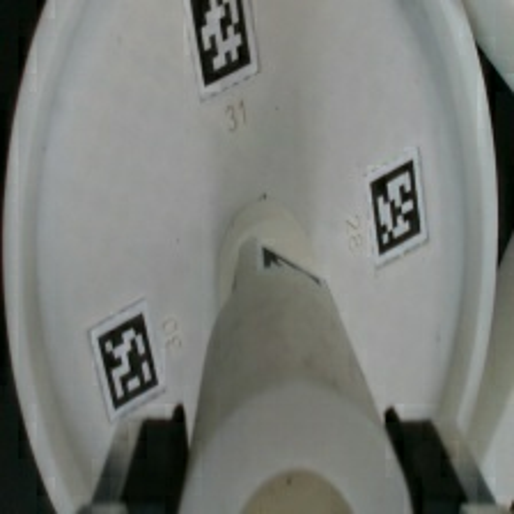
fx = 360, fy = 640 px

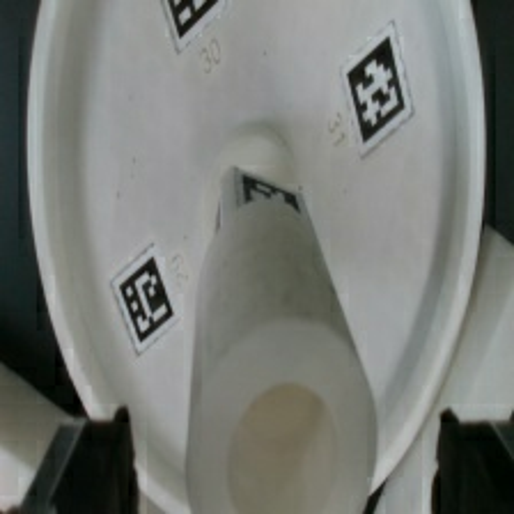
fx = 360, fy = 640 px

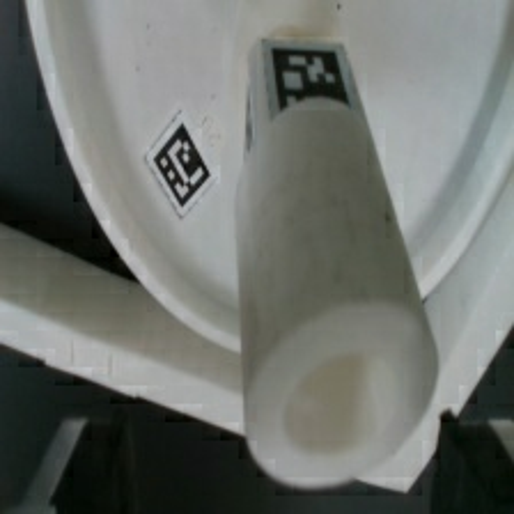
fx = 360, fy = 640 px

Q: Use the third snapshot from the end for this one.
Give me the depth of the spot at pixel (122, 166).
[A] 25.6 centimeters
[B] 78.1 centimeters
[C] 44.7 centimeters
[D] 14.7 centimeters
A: D
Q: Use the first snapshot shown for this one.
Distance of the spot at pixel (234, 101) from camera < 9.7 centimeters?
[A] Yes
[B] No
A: B
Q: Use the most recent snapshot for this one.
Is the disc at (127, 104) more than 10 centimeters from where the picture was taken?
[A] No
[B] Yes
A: B
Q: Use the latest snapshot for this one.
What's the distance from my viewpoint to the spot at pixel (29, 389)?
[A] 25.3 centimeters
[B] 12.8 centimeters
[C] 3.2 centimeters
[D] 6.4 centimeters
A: A
